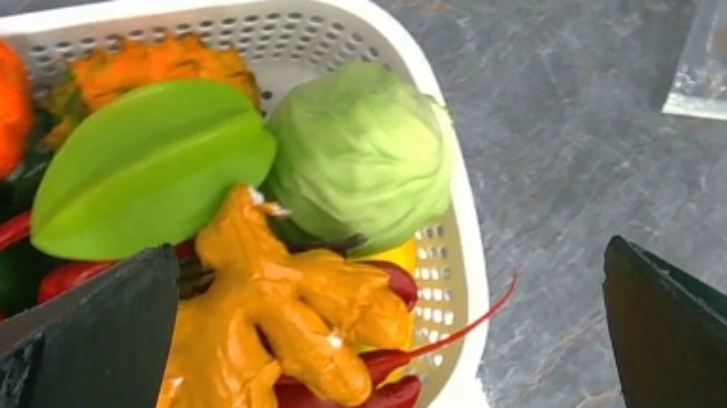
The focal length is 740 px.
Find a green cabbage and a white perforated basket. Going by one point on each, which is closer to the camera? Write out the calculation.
Green cabbage: at (367, 146), depth ≈ 31.2 cm
White perforated basket: at (295, 31), depth ≈ 40.9 cm
Depths: 31.2 < 40.9
Closer to the camera: green cabbage
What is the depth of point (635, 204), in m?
0.515
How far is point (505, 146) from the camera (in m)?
0.494
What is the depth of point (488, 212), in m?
0.484
